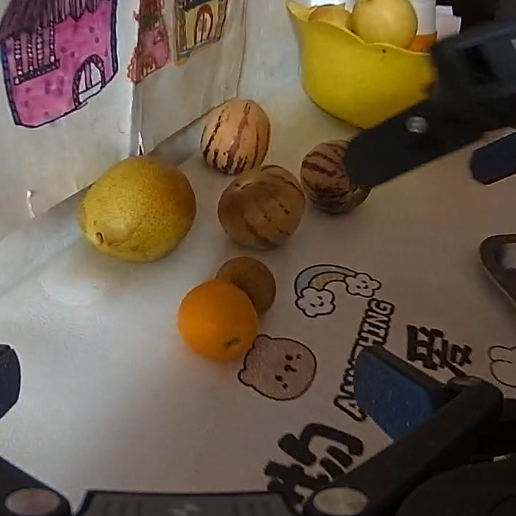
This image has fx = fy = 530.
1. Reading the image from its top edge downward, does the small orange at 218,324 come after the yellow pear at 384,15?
yes
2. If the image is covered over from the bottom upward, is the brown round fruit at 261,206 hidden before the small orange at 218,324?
no
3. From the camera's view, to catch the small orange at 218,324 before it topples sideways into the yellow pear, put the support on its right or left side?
right
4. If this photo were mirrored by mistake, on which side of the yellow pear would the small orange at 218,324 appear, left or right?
right
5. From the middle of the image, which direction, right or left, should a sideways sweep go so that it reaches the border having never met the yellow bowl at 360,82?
left
